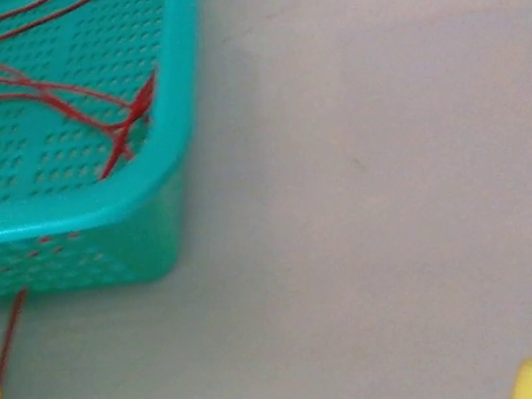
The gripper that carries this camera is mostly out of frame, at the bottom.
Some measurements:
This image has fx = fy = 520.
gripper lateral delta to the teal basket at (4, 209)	left: 7.3 cm
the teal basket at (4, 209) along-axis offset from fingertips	6.5 cm
